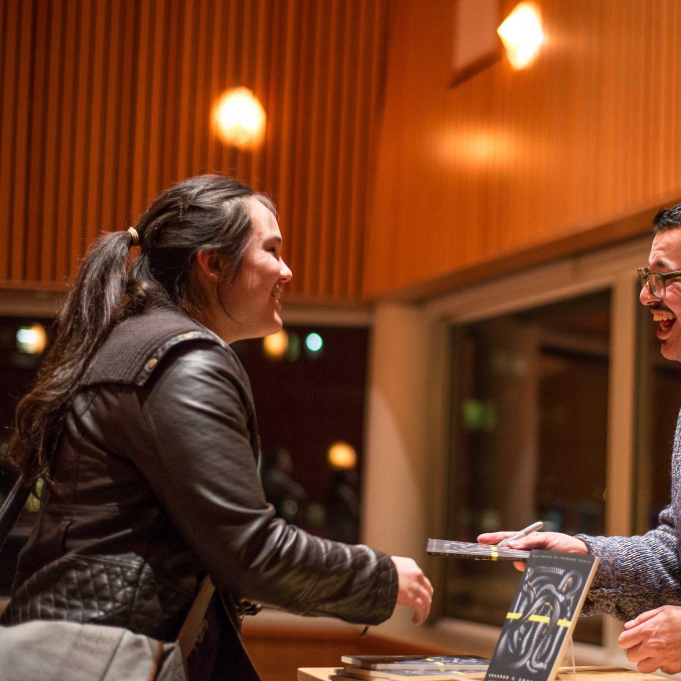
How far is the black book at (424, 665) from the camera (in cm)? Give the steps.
Edges: (343, 664), (489, 664)
Real size ≈ 30.3 cm
Size in the image = 489 - 343 = 146 px
Focal length ≈ 1010 px
Distance from the camera = focal length * real size / size in the image = 1010 * 30.3 / 146 = 209.6 cm
